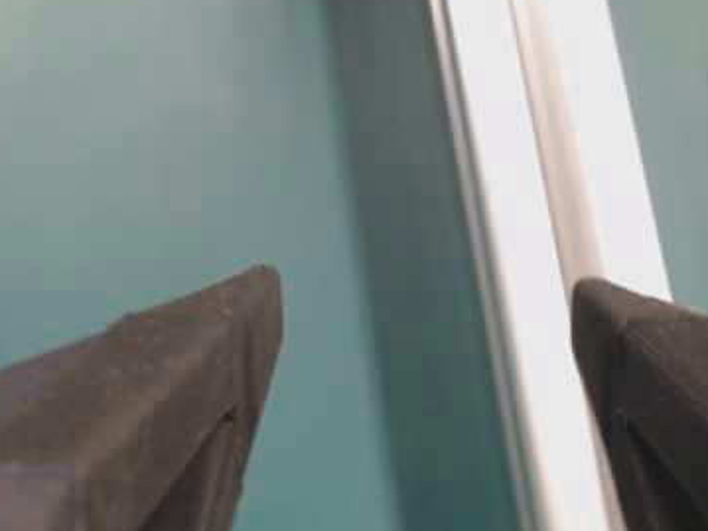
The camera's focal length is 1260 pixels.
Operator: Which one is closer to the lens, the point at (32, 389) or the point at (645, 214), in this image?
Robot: the point at (32, 389)
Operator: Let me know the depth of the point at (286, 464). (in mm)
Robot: 232 mm
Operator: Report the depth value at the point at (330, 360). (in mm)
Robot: 239 mm
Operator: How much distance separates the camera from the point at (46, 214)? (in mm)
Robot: 249 mm
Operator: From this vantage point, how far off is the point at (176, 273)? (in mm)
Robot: 245 mm
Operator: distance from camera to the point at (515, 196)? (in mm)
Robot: 232 mm
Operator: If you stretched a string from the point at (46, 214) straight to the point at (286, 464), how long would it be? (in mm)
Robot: 69 mm
